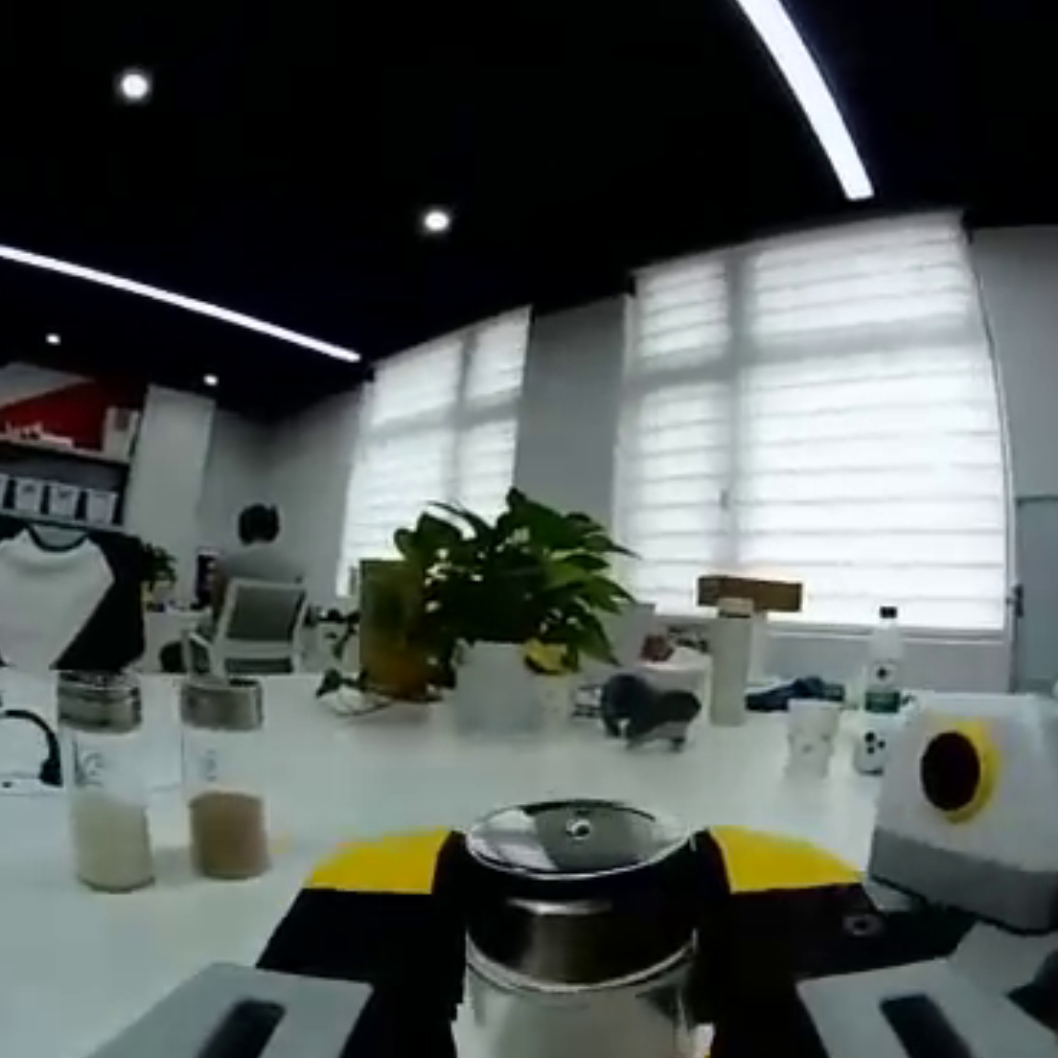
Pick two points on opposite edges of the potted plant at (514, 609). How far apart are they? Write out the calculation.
Real size ≈ 31.1 cm
Opposite edges: (419, 632), (618, 585)
Apparent size = √((618 − 419)² + (632 − 585)²) = 204 px
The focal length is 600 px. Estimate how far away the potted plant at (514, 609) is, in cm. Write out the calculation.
Distance from the camera = focal length × real size ÷ apparent size = 600 × 31.1 ÷ 204 = 91.5 cm
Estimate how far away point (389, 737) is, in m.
0.746
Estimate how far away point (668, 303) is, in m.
2.742
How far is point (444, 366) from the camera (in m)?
3.731
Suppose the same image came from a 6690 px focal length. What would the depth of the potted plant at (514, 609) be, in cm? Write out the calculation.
Distance from the camera = focal length × real size ÷ apparent size = 6690 × 31.1 ÷ 204 = 1019.9 cm
